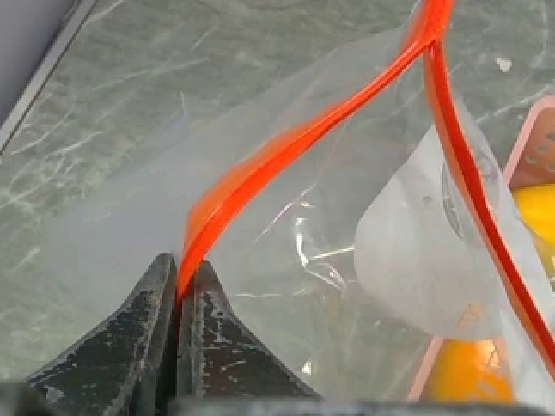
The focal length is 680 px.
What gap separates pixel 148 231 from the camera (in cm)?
47.6

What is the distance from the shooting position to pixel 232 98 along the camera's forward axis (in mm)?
516

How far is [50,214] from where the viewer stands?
0.476 m

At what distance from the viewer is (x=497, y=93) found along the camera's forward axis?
0.528 metres

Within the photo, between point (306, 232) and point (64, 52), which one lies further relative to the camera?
point (64, 52)

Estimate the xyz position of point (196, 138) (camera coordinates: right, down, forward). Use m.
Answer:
(-0.061, -0.052, 0.502)

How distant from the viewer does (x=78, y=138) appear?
49.8cm

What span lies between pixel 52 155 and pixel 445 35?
32.2 cm

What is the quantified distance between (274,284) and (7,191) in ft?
0.680

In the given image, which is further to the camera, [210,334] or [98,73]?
[98,73]

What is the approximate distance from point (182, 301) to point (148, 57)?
0.432 metres

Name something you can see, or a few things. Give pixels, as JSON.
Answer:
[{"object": "clear zip-top bag", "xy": [354, 241]}]

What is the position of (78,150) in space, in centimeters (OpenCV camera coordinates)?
(-15.0, -4.3, 49.4)

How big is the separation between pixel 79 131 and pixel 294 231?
0.180m

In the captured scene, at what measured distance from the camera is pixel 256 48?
20.95 inches

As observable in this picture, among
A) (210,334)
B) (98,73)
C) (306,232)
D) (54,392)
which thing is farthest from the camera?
(98,73)

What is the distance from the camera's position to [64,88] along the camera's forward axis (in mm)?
511

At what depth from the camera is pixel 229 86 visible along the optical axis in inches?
20.43
